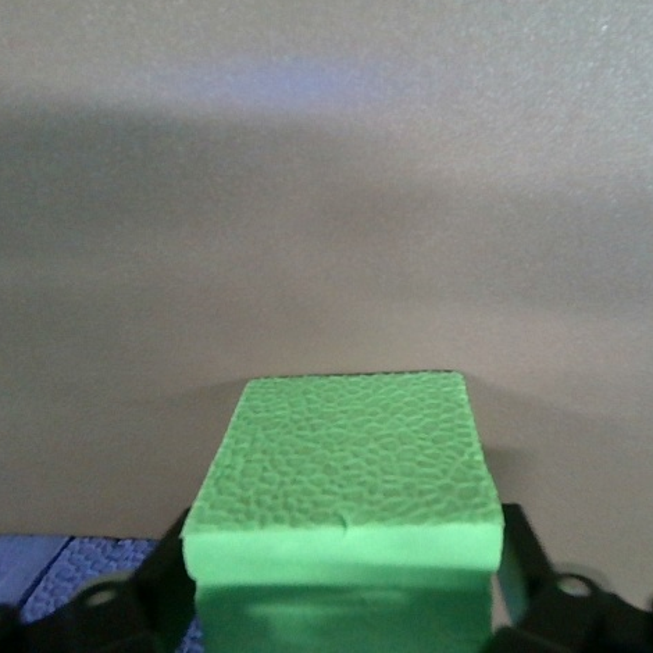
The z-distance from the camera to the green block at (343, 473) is 111 mm.
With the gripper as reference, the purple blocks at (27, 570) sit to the left.
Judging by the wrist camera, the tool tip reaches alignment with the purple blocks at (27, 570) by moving down.
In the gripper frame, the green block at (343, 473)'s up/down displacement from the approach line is 35 mm up.
